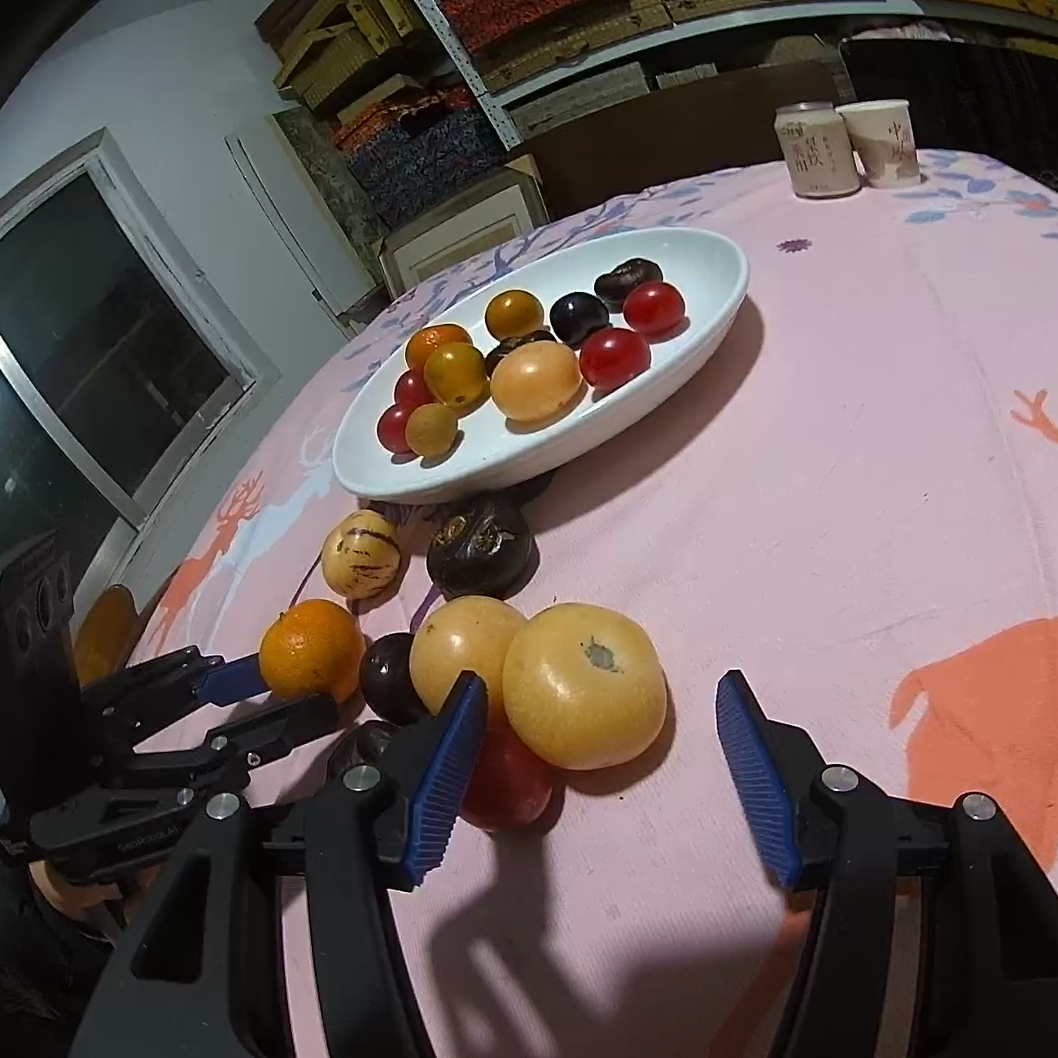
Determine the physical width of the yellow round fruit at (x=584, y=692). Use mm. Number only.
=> 40
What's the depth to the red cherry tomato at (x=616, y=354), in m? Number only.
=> 0.202
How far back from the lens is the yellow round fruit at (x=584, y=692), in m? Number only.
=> 0.110
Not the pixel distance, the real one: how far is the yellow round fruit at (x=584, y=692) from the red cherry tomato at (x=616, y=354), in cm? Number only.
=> 14.8
